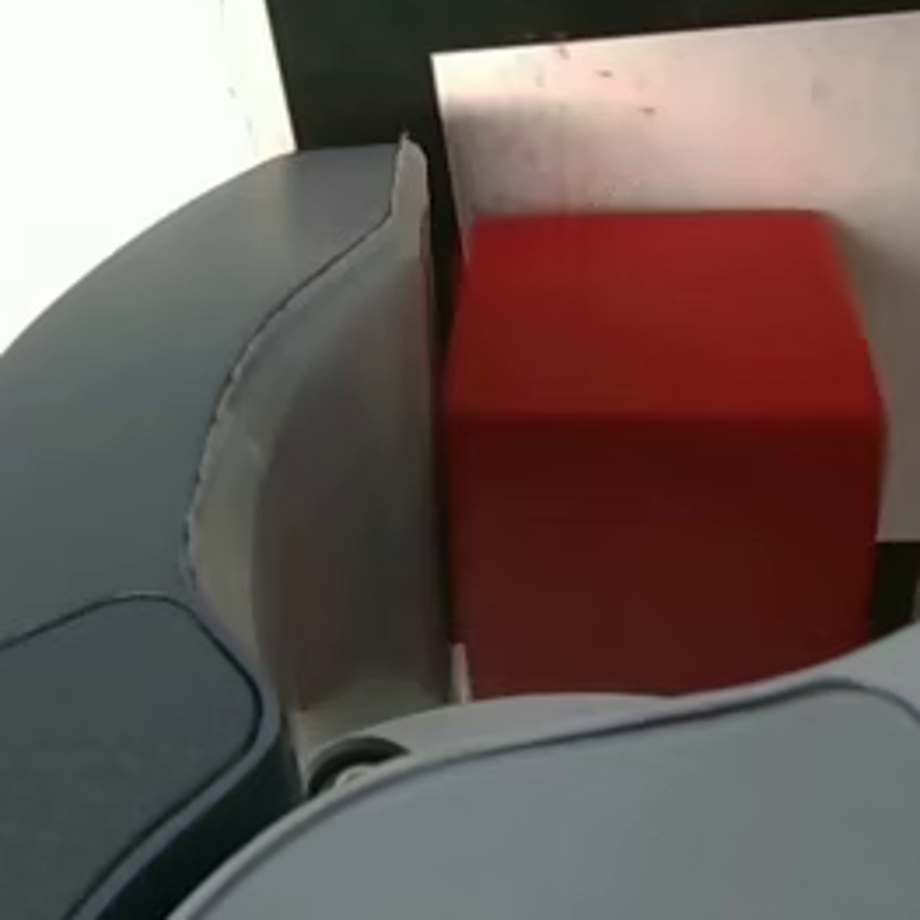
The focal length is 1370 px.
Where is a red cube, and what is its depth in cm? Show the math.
Location: (666, 407)
Edges: (449, 454), (883, 454)
Apparent size = 883 − 449 = 434 px
True size ≈ 3.8 cm
Depth = focal length × true size ÷ apparent size = 1370 × 3.8 ÷ 434 = 12.0 cm
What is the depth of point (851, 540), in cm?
12.3
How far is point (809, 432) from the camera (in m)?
0.12
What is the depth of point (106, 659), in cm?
7.2
